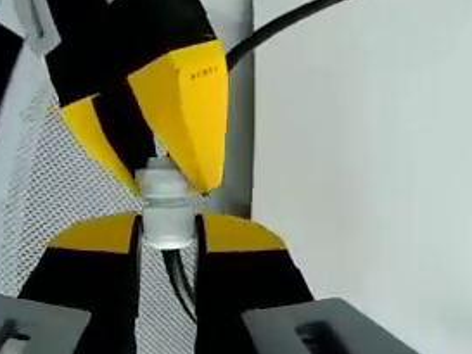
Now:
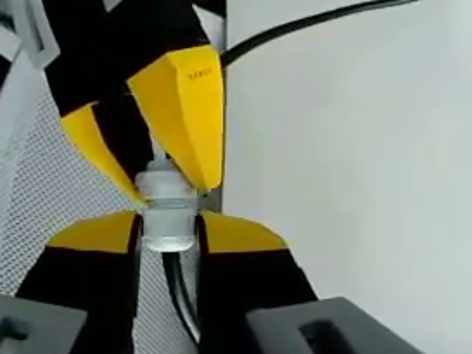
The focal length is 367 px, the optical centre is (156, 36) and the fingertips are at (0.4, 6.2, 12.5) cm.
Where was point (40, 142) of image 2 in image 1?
[59, 117]
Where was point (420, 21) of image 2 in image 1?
out of view
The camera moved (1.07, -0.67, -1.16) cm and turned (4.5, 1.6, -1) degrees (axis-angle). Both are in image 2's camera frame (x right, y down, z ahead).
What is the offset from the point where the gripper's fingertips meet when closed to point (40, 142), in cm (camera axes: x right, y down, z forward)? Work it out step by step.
Match in image 1: (59, 117)
Lens distortion: too large to triangulate
Depth by eye ~ 27.0 cm
Right of the camera ~ -9.1 cm
Down from the camera ~ 8.3 cm
From the fingertips = (right, down, depth) - fingertips = (-9.1, 8.3, 27.0) - (0.4, 6.2, 12.5) = (-9.5, 2.1, 14.5) cm
Between the fingers? no
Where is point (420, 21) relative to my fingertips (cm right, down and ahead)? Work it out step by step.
Match in image 1: out of view, so can't triangulate
Depth by eye ~ 22.1 cm
Right of the camera ~ 19.6 cm
Down from the camera ~ -1.1 cm
From the fingertips = (right, down, depth) - fingertips = (19.6, -1.1, 22.1) - (0.4, 6.2, 12.5) = (19.2, -7.3, 9.6) cm
Between the fingers? no
